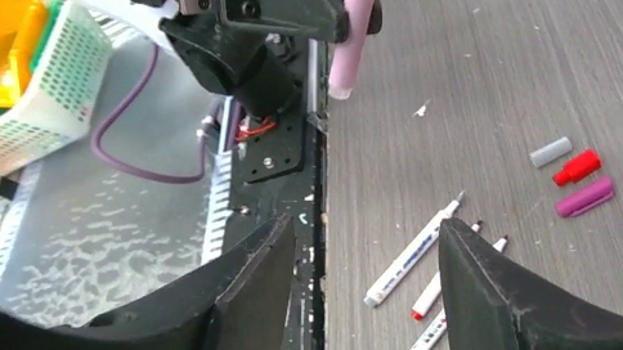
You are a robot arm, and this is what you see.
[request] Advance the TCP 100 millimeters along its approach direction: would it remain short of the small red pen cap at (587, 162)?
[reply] Yes
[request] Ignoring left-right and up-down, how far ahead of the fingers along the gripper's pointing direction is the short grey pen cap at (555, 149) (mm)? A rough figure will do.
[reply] Approximately 172 millimeters
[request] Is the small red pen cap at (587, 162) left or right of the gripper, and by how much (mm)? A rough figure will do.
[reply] Right 156 millimeters
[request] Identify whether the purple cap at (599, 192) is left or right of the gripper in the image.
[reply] Right
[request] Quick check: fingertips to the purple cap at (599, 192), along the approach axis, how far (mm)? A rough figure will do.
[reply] Approximately 127 millimeters
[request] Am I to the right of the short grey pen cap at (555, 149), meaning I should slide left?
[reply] No
